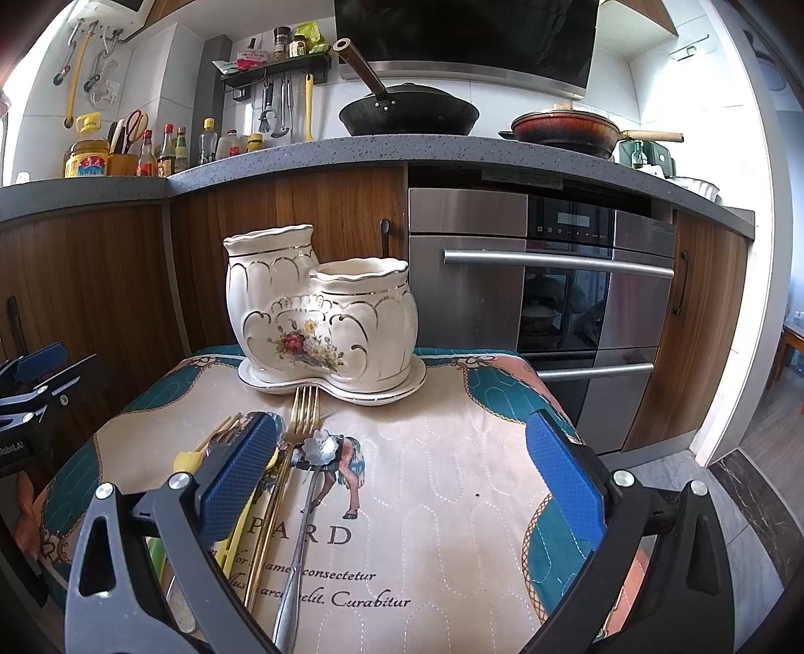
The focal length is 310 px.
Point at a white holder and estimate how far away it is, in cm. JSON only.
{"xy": [321, 322], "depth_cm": 22.7}
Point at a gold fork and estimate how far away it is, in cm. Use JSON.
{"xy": [297, 428], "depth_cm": 23.5}
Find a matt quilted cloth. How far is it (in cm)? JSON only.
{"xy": [431, 483], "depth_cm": 17.8}
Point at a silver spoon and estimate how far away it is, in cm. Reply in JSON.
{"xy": [301, 527], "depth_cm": 14.4}
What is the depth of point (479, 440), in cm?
21.4
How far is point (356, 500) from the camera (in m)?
0.17
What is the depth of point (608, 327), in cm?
52.0
